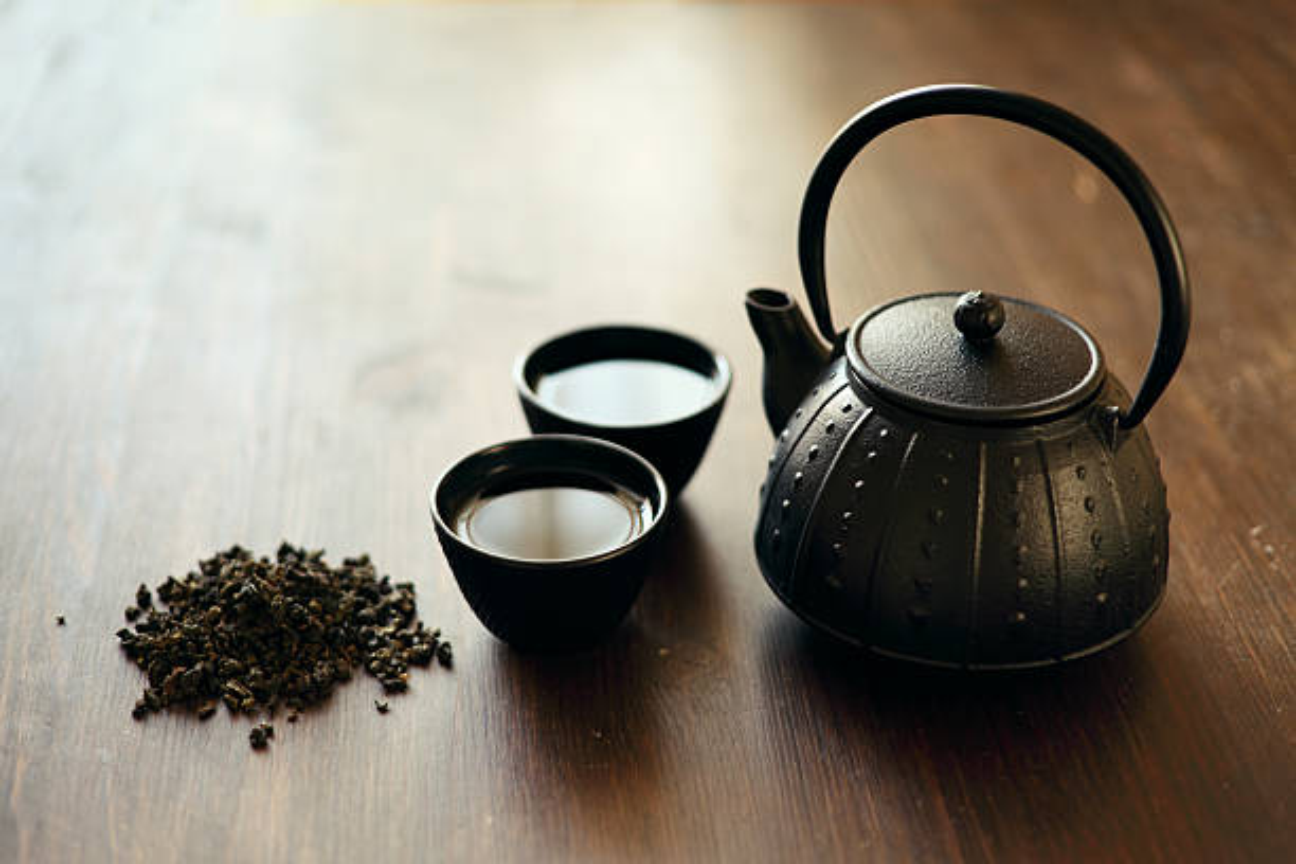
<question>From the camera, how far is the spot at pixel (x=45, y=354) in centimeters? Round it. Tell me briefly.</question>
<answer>Estimated at 93cm.</answer>
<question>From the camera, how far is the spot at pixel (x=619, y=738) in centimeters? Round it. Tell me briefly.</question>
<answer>Estimated at 70cm.</answer>
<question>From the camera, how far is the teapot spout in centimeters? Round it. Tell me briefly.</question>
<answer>Estimated at 77cm.</answer>
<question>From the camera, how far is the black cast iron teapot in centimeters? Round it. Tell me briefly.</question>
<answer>Estimated at 68cm.</answer>
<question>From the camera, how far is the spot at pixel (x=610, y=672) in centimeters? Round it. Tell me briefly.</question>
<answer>Estimated at 73cm.</answer>
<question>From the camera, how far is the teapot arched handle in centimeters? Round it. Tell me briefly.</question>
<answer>Estimated at 67cm.</answer>
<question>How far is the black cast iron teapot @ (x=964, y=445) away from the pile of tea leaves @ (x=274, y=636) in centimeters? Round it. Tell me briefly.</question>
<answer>approx 24cm</answer>
